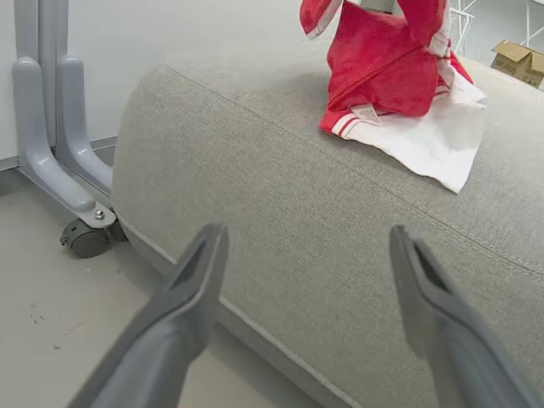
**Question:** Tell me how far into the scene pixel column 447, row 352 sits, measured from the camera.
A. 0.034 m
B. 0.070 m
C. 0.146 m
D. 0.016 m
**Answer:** B.

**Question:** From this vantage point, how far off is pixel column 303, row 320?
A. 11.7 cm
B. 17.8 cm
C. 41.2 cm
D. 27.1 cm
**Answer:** C.

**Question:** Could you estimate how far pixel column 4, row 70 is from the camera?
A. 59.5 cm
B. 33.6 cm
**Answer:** A.

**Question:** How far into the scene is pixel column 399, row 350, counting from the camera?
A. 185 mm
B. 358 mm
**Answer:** B.

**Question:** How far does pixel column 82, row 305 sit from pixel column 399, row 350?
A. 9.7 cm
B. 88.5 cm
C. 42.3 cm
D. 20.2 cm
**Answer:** C.

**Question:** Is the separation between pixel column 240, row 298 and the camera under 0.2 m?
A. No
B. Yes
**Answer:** A.

